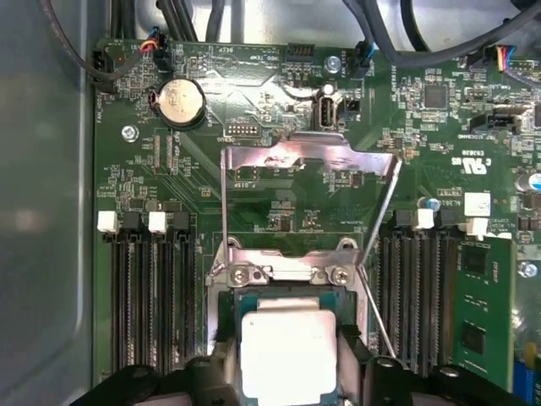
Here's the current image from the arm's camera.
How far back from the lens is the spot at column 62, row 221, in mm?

approximately 133 millimeters

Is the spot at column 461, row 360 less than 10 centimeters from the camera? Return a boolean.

false

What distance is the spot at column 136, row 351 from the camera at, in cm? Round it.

approximately 15 centimeters

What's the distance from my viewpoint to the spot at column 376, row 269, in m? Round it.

approximately 0.16 meters

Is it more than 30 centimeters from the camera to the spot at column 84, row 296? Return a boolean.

false

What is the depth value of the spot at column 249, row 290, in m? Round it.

approximately 0.15 meters

